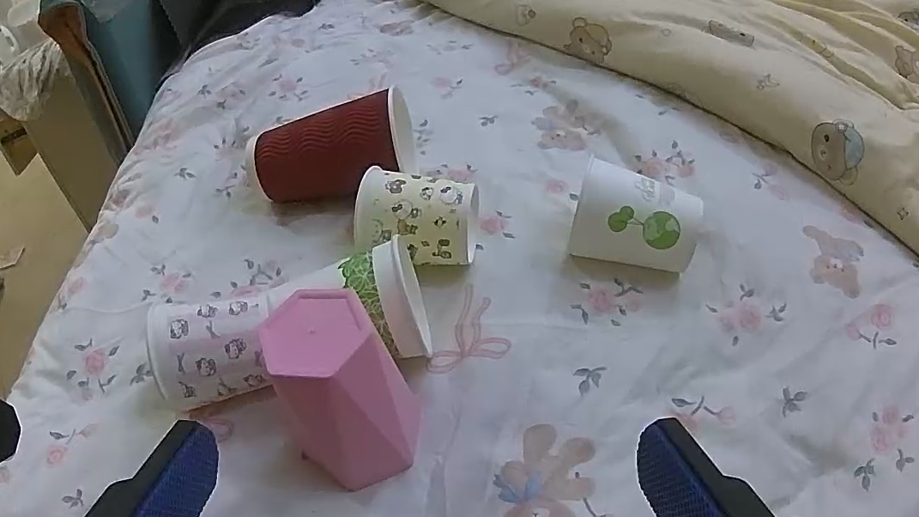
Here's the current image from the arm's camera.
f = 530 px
[request] Please say which way the red ribbed cup seen at (317, 155) must be moved horizontally for it to be centred in this photo.
[reply] right
[request] Take the red ribbed cup seen at (317, 155) as the reference point: in the frame, is the pink cup seen at (354, 411) up or down from it?
[reply] down
[request] Is the pink cup seen at (354, 411) narrow enough relative to a 1 inch gripper opening? Answer yes or no.
[reply] no
